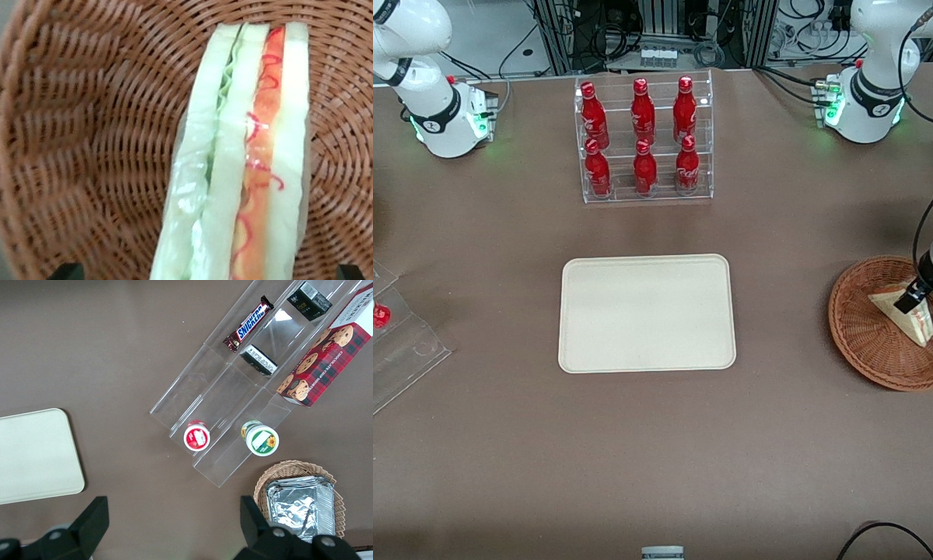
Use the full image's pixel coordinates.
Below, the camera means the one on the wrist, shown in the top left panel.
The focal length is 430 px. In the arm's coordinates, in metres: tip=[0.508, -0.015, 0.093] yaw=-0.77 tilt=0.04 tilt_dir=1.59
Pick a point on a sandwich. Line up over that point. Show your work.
Sandwich: pixel (237, 195)
Spot straight below the gripper: (213, 271)
Gap right in the image ≈ 0.010 m
Gap up in the image ≈ 0.031 m
Image right, in the arm's axes = (cos(yaw), sin(yaw)) = (cos(-0.77), sin(-0.77)) = (0.718, -0.696)
Image up, in the arm's axes = (-sin(yaw), cos(yaw)) = (0.696, 0.718)
Move = gap right × image right + gap up × image up = 0.010 × (0.718, -0.696) + 0.031 × (0.696, 0.718) = (0.029, 0.015) m
Target = tip + move = (0.508, -0.015) + (0.029, 0.015) = (0.537, 0.000) m
Length of the move = √(0.029² + 0.015²) = 0.033 m
Lined up to begin with (within 0.02 m)? 0.033 ≥ 0.02, so no
